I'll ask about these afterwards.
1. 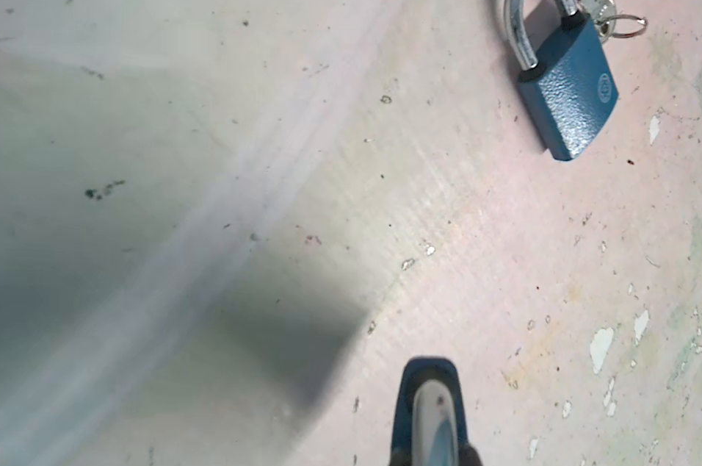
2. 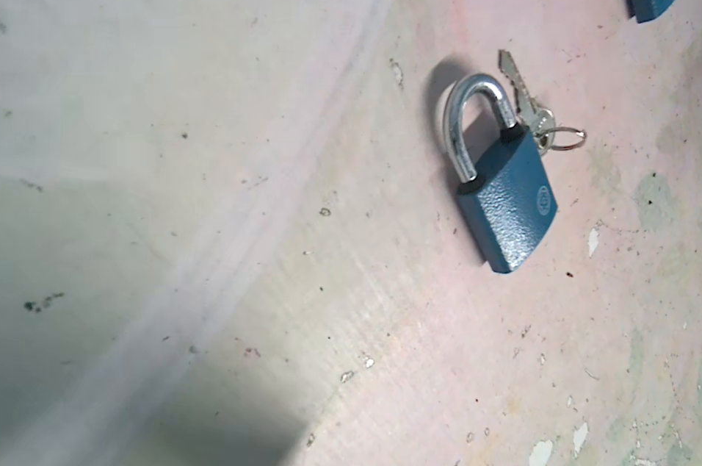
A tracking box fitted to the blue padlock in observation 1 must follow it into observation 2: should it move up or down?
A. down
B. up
A
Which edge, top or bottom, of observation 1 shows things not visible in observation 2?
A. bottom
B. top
A
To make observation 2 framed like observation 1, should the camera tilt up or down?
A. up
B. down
B
